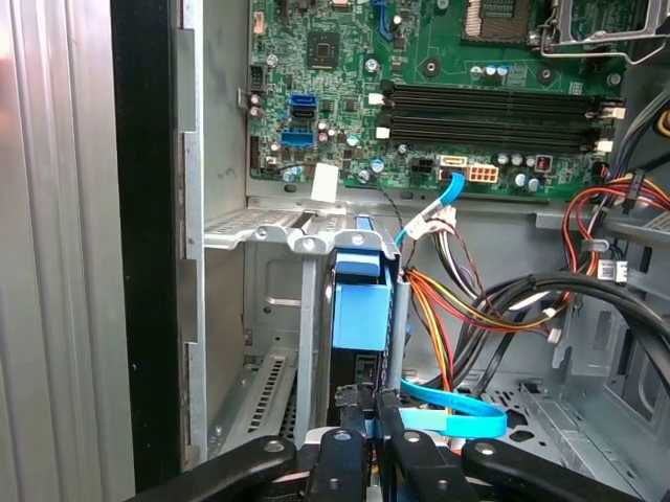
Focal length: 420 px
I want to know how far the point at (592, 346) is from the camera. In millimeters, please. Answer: 263 mm
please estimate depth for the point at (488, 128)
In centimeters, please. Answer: 27.5 cm
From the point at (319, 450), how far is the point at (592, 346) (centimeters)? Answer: 23.0 cm
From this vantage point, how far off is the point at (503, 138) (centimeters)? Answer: 27.6 cm
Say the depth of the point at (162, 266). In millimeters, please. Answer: 144 mm
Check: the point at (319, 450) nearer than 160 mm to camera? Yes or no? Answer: yes
